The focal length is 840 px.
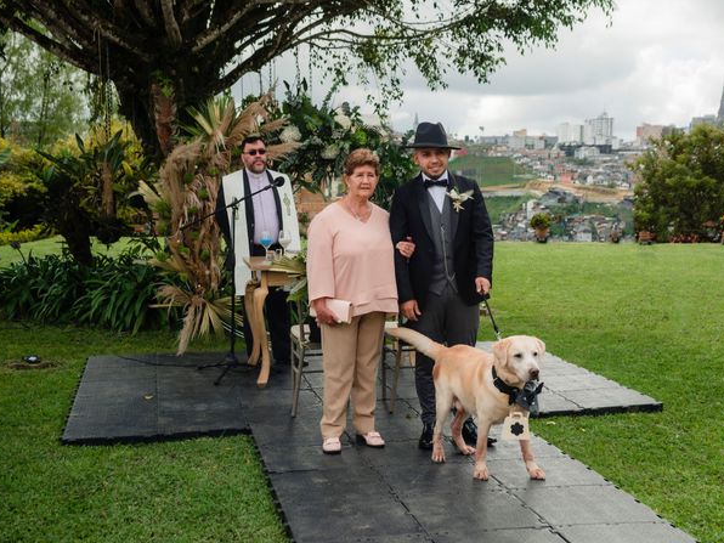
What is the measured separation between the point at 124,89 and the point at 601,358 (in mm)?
6765

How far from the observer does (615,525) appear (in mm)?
4024

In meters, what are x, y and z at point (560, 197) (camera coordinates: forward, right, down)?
(34.60, 8.16, -3.04)

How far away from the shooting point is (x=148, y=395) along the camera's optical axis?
21.8ft

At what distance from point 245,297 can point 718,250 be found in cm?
1574

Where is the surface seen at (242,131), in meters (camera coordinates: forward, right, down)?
(8.07, -1.14, -1.33)

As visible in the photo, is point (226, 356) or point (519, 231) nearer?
point (226, 356)

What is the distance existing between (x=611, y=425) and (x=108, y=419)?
3537 mm

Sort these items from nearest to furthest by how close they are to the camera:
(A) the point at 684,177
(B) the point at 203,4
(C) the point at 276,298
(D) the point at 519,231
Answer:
1. (C) the point at 276,298
2. (B) the point at 203,4
3. (D) the point at 519,231
4. (A) the point at 684,177

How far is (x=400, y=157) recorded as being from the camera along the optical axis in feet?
25.6

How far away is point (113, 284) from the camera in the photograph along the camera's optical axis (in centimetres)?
1027

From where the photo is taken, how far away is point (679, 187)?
3168cm

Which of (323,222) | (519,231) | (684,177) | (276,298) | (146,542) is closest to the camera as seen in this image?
(146,542)

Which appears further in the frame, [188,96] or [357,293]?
[188,96]

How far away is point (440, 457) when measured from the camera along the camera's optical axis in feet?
16.2

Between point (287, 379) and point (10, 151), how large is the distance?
3.35 meters

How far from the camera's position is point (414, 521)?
4053 mm

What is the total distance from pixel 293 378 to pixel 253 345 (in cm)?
119

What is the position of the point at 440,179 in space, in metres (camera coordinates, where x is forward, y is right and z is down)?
(5.11, 0.47, -0.56)

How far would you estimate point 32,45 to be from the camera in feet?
121

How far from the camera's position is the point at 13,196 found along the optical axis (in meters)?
11.6

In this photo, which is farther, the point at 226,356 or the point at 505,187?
the point at 505,187

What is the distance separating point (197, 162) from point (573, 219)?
20.5 m
